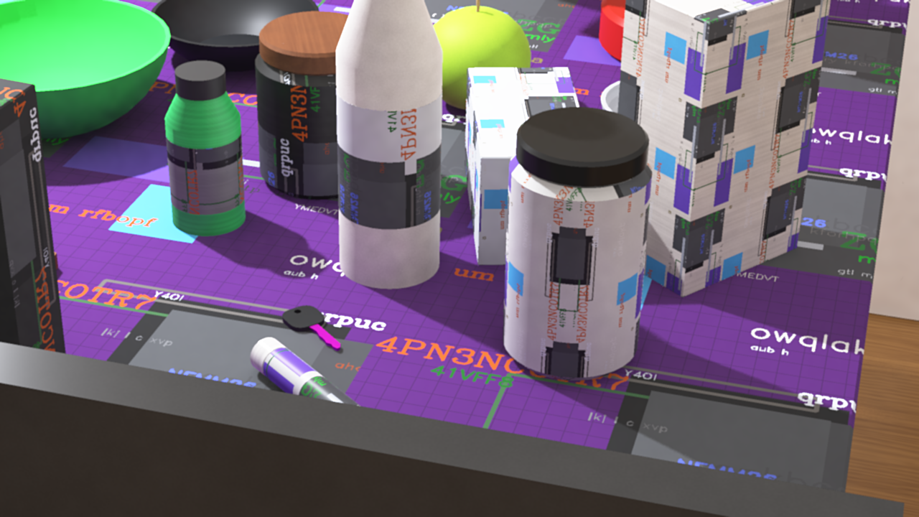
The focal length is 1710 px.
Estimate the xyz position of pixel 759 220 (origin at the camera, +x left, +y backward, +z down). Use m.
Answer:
(-0.179, -1.020, -0.023)

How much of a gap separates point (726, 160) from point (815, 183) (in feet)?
0.587

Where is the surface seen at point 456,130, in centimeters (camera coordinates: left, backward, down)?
(0.2, -119.4, -8.9)

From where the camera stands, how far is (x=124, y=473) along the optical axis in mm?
514

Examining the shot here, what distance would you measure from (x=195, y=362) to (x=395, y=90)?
7.30 inches

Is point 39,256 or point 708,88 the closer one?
point 39,256

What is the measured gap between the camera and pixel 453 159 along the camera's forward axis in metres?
1.155

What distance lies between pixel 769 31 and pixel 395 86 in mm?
210

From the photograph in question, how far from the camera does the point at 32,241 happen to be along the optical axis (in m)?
0.845

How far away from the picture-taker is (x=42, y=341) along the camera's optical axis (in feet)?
2.861

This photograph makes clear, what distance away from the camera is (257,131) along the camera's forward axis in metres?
1.185

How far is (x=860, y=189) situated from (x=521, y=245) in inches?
12.98

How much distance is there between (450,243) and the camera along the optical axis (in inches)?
41.55

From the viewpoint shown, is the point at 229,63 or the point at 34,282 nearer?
the point at 34,282

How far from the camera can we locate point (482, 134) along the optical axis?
1.021 meters

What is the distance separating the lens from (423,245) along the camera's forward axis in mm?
1001

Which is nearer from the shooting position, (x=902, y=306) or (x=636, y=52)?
(x=636, y=52)

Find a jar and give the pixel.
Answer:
(576, 242)
